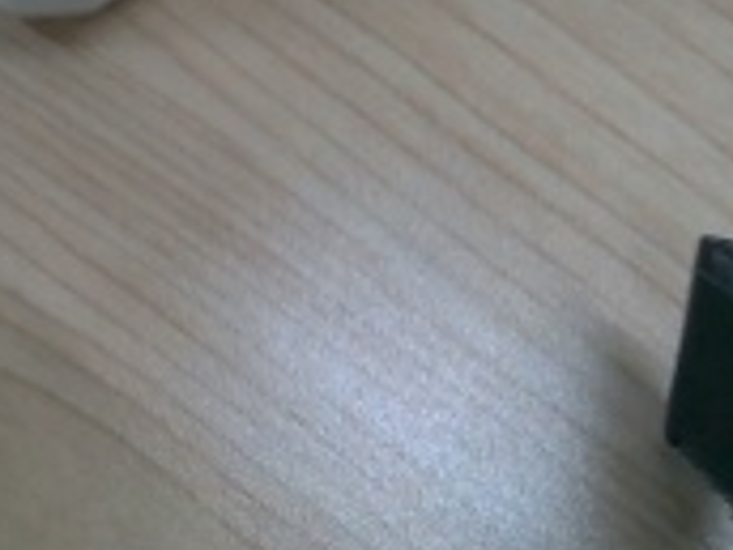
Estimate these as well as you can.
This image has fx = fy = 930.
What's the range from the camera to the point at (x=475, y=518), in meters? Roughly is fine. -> 0.10 meters
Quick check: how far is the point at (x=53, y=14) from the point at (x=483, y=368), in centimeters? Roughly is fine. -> 7 centimeters
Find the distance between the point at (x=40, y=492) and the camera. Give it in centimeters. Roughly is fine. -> 10 centimeters
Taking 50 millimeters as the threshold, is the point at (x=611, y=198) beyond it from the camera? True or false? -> True
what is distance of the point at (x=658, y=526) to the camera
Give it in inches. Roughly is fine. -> 4 inches
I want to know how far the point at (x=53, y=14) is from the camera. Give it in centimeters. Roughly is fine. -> 11 centimeters
